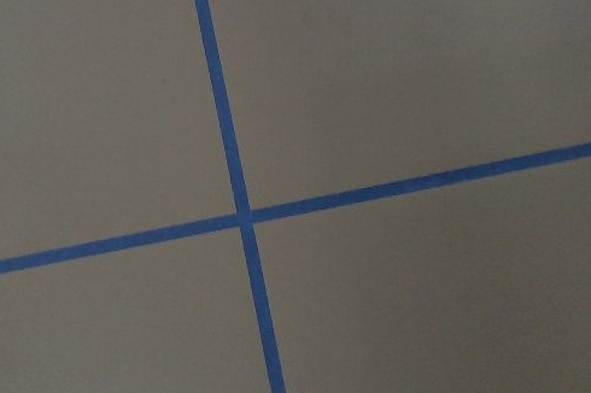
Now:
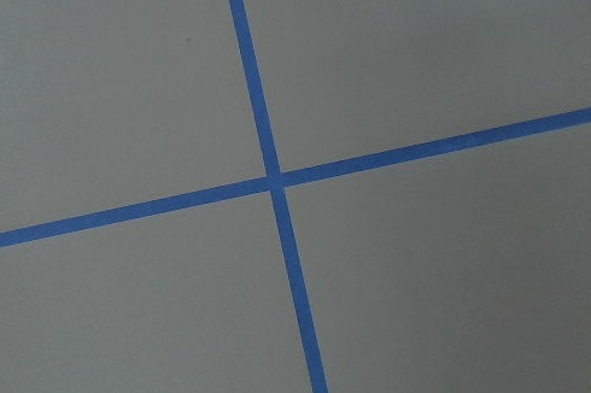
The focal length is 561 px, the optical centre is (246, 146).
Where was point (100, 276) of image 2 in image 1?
[76, 308]
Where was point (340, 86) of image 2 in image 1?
[308, 127]
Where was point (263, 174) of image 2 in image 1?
[233, 211]
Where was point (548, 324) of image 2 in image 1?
[498, 355]
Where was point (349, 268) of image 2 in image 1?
[313, 301]
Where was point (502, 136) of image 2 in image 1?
[458, 177]
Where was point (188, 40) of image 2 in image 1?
[163, 81]
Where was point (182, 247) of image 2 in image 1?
[155, 281]
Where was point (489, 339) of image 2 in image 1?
[443, 369]
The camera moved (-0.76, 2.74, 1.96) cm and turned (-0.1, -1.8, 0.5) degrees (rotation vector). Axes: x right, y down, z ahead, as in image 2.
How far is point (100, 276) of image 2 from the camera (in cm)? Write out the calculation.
In image 1: (76, 308)
Lens distortion: small
With the camera's turn undone = (76, 308) rotated by (0.1, 1.8, -0.5) degrees = (97, 307)
Disparity in y = 307 − 276 = 31 px
Pixels from centre = 307 − 146 = 161 px
Depth = (focal length × move down − pixels from centre × move ahead) / disparity = (561 × 2.74 − 161 × 1.96) / 31 = (1537.14 − 315.56) / 31 = 1221.58 / 31 = 39.4 cm
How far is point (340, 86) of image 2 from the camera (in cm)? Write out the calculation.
In image 1: (308, 127)
Lens distortion: small
With the camera's turn undone = (308, 127) rotated by (0.1, 1.8, -0.5) degrees = (326, 125)
Disparity in y = 125 − 86 = 39 px
Pixels from centre = 125 − 146 = -21 px
Depth = (focal length × move down − pixels from centre × move ahead) / disparity = (561 × 2.74 − (-21) × 1.96) / 39 = (1537.14 − (-41.16)) / 39 = 1578.3 / 39 = 40.5 cm
